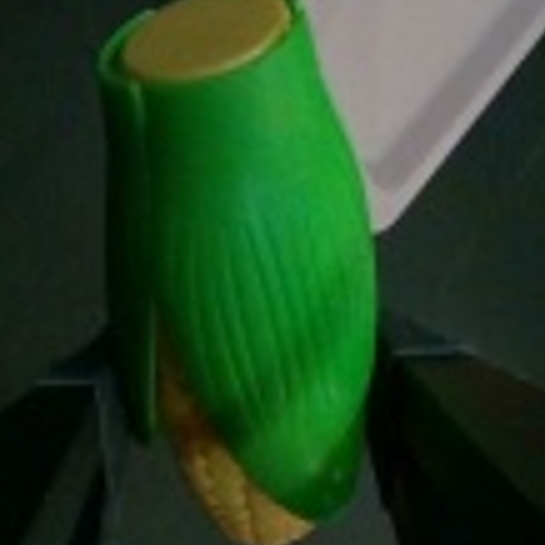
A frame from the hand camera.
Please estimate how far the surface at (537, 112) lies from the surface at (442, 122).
Close to 7.8 cm.
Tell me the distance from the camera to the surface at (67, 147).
It's 17.8 cm away.
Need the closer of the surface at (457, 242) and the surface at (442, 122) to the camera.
The surface at (442, 122) sits closer.
